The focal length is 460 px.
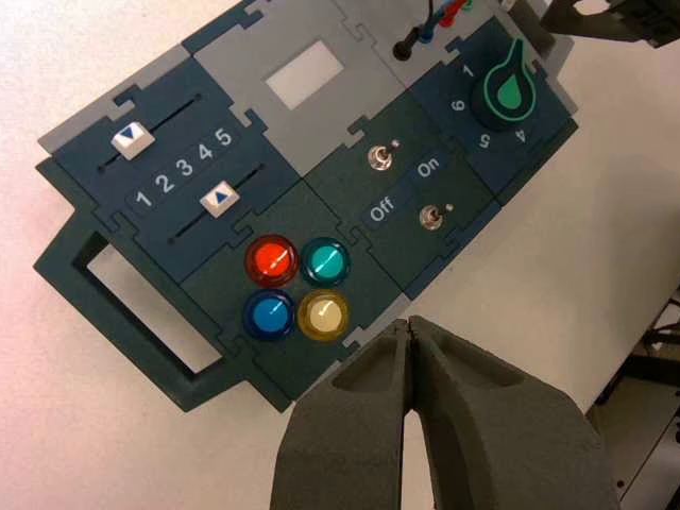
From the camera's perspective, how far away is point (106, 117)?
0.278 m

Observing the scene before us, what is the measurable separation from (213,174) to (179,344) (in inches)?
5.10

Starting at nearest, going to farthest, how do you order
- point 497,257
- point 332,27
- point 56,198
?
point 332,27 → point 56,198 → point 497,257

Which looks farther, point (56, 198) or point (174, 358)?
point (56, 198)

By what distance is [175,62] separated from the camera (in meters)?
0.291

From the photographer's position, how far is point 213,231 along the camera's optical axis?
288 mm

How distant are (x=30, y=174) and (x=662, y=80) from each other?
2.022 ft

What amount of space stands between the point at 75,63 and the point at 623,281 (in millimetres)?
527

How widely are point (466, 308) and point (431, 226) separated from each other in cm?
12.6

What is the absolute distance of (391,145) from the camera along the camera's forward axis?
0.299 m

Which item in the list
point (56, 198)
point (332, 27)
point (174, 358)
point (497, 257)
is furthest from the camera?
point (497, 257)

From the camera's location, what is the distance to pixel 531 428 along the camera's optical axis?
0.234 ft

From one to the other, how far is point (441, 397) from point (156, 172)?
0.240 metres

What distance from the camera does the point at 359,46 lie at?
0.319 m

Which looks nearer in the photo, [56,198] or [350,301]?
[350,301]

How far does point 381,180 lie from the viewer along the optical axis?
31.5 centimetres

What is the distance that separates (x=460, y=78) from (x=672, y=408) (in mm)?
517

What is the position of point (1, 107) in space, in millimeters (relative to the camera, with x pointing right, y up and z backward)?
(-235, 103, -340)

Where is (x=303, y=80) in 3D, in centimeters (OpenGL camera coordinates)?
(-2.4, 11.6, -30.9)

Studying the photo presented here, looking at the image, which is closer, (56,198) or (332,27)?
(332,27)

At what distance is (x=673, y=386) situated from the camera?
576 millimetres

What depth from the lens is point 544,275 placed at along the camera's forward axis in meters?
0.433

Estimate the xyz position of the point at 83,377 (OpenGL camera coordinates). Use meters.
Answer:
(-0.180, -0.087, -0.338)
